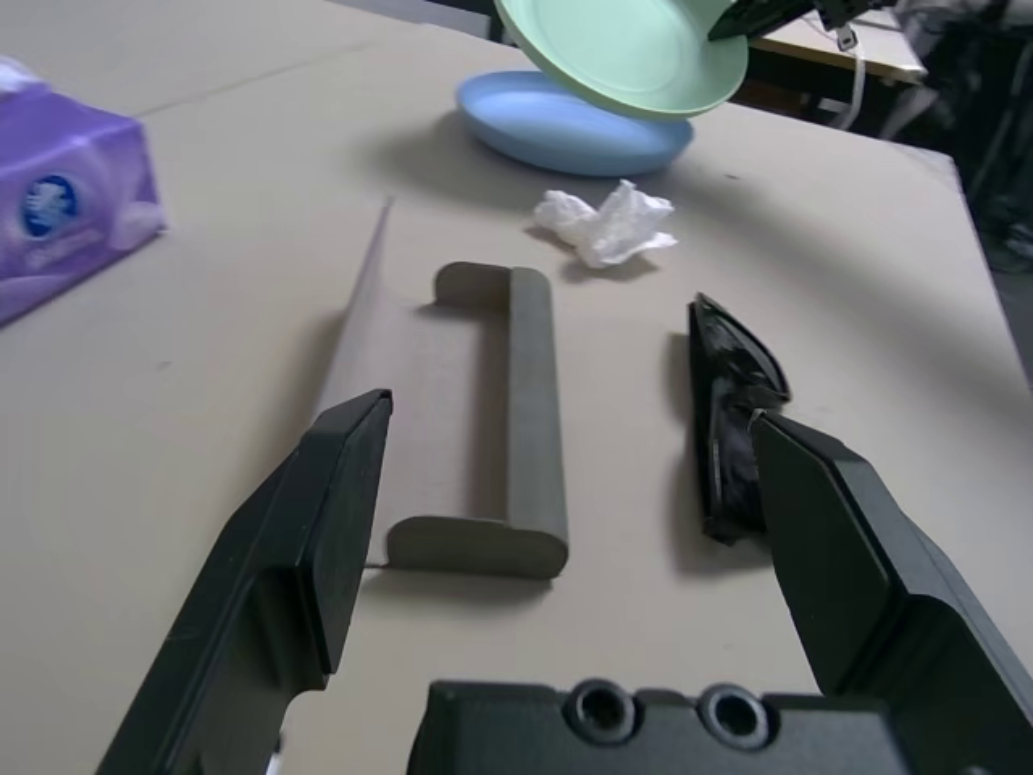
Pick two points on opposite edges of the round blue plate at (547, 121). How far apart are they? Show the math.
Physical span: about 17.2 cm
Opposite edges: (457, 92), (668, 162)
Span in pixels = sqrt((668 - 457)^2 + (162 - 92)^2) = 222 px
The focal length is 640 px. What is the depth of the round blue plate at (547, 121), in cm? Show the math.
Distance from the camera = focal length * physical span / span in pixels = 640 * 17.2 / 222 = 49.6 cm
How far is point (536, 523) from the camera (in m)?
0.197
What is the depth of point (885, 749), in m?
0.056
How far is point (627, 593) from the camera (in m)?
0.215
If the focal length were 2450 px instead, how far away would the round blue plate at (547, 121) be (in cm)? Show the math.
Distance from the camera = focal length * physical span / span in pixels = 2450 * 17.2 / 222 = 189.8 cm
